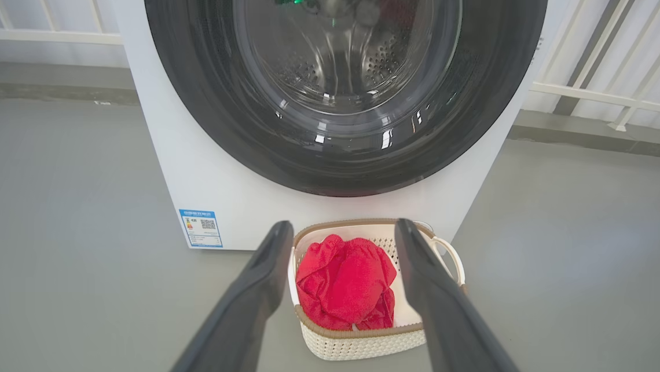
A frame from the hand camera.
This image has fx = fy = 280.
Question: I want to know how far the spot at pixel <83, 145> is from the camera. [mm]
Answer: around 1013 millimetres

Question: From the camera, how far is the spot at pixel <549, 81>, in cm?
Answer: around 140 centimetres

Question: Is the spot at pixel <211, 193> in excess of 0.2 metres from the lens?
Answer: yes

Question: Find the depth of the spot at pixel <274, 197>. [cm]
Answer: around 56 centimetres

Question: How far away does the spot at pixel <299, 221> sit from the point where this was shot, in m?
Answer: around 0.60 metres

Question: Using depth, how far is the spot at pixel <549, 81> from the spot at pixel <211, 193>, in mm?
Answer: around 1714 millimetres

